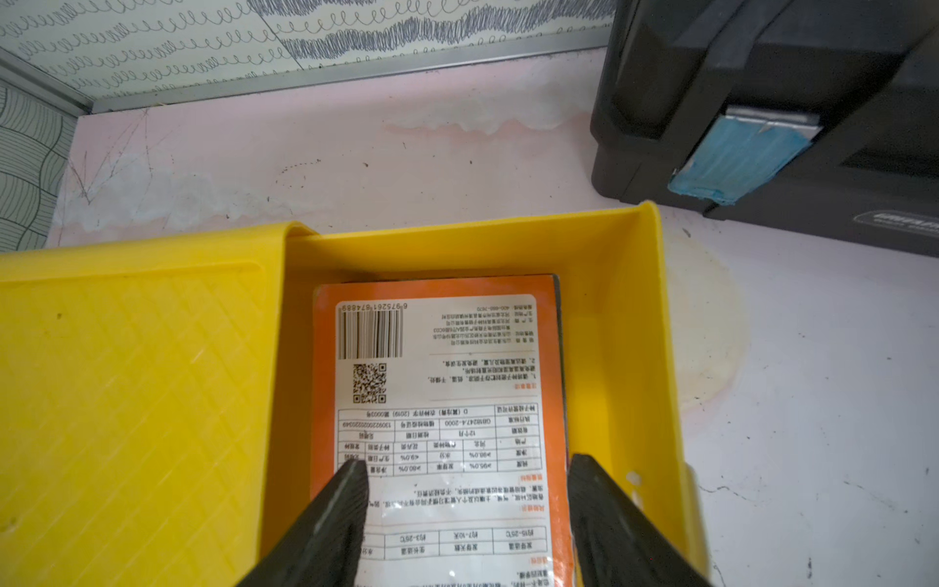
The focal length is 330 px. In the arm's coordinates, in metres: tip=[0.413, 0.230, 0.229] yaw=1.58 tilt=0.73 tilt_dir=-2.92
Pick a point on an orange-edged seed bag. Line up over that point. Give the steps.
Orange-edged seed bag: at (442, 407)
Spot straight below the gripper: (488, 441)
Gap right in the picture ≈ -0.020 m
Gap up in the picture ≈ 0.014 m
Picture right, in the arm's axes = (cos(yaw), sin(yaw)) = (cos(1.58), sin(1.58)) = (-0.009, 1.000)
Picture up, in the arm's axes = (-sin(yaw), cos(yaw)) = (-1.000, -0.009)
Move = gap right · picture right + gap up · picture up = -0.020 · (-0.009, 1.000) + 0.014 · (-1.000, -0.009) = (-0.014, -0.020) m
Target = tip + move = (0.413, 0.230) + (-0.014, -0.020) = (0.399, 0.210) m
Distance to move = √((-0.014)² + (-0.020)²) = 0.024 m
Lined up before the move (within 0.02 m)? 0.024 ≥ 0.02, so no
